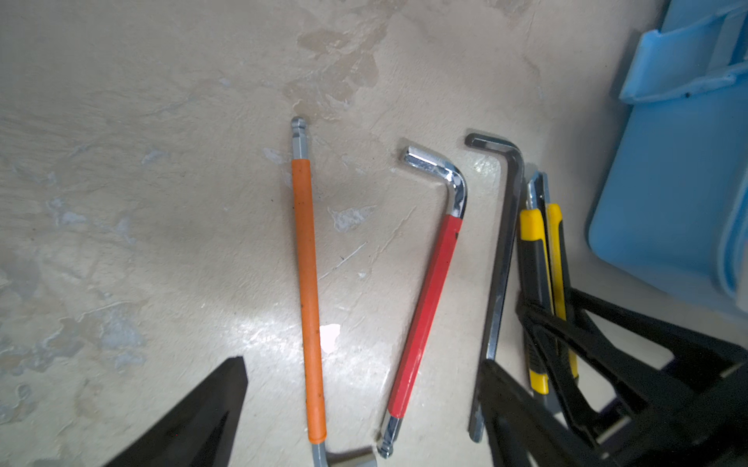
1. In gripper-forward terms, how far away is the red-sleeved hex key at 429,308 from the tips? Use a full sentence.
Depth-wise, along the approach, the red-sleeved hex key at 429,308 lies in front of the fingers by 3 inches.
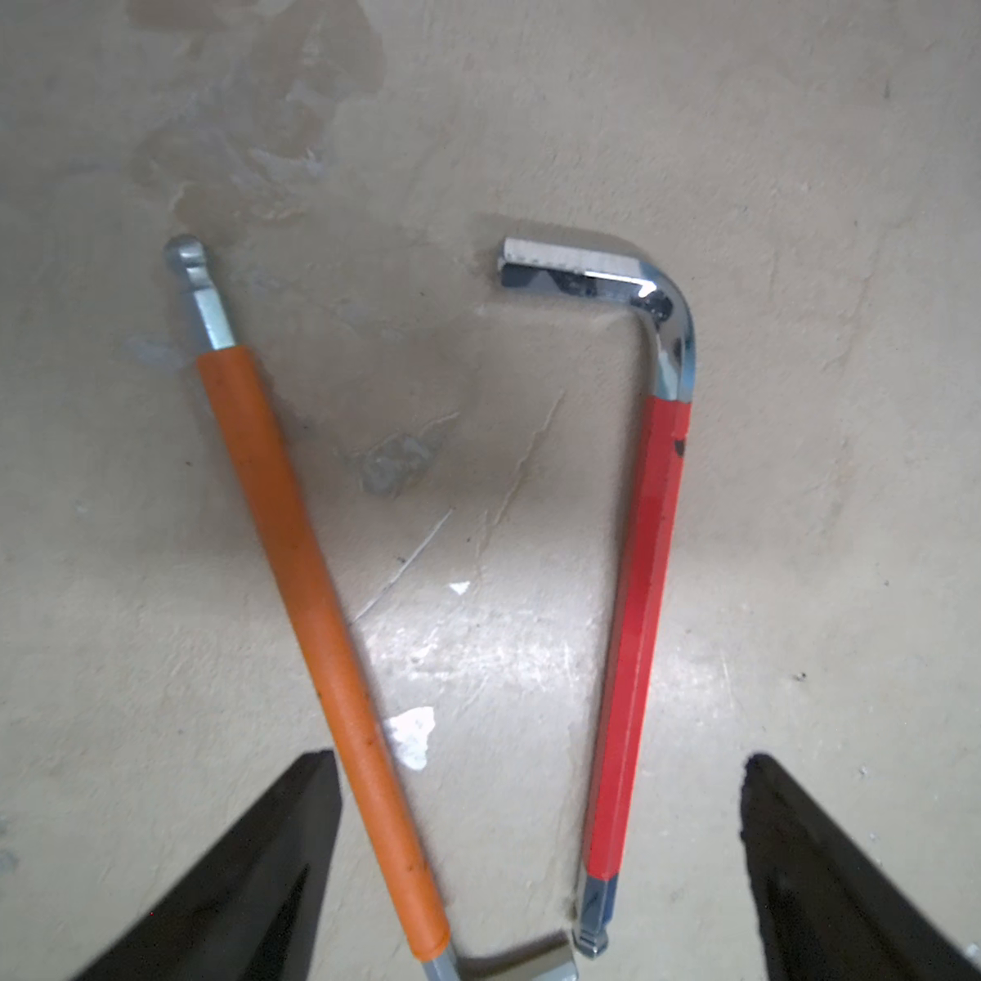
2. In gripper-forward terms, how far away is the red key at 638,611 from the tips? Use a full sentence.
Depth-wise, along the approach, the red key at 638,611 lies in front of the fingers by 2 inches.
